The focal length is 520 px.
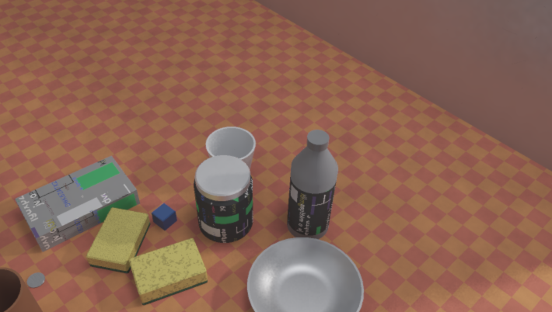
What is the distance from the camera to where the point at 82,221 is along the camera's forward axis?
812 millimetres

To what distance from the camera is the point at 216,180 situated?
756 mm

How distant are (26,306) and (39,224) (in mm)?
175

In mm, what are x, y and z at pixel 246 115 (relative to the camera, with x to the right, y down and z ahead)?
(-59, -81, 1037)

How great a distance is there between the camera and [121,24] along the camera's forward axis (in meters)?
1.25

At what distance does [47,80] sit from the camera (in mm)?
1098

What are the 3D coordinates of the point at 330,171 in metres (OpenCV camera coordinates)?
(0.076, 0.021, 0.734)

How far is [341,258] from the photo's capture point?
2.548 ft

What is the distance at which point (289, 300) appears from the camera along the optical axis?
751 millimetres

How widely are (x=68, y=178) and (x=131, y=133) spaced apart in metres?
0.17

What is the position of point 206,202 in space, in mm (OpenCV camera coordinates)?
(-101, 68, 753)

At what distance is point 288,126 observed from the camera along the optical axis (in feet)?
3.34

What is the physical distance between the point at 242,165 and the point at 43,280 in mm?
340

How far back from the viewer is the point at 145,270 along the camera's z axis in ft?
2.44

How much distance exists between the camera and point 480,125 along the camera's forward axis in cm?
102.0
